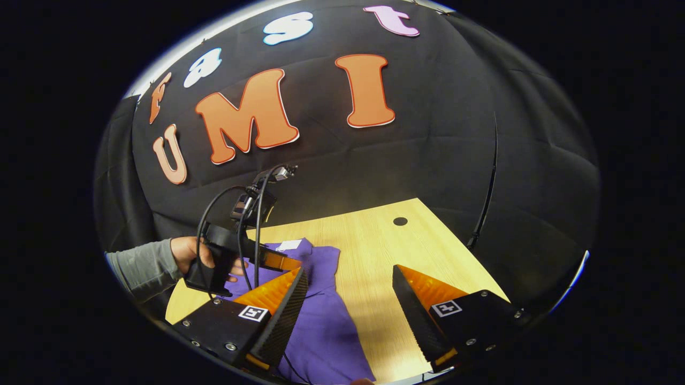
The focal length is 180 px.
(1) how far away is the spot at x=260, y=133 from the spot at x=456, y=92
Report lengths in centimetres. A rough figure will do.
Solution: 73 cm
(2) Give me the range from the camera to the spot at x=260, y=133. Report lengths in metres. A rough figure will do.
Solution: 0.47 m
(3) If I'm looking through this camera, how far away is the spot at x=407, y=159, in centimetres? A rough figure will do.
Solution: 60 cm
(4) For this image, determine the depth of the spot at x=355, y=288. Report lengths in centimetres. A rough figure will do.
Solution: 38 cm
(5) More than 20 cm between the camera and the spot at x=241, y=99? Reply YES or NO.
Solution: YES
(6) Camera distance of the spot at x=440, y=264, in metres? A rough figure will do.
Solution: 0.38 m
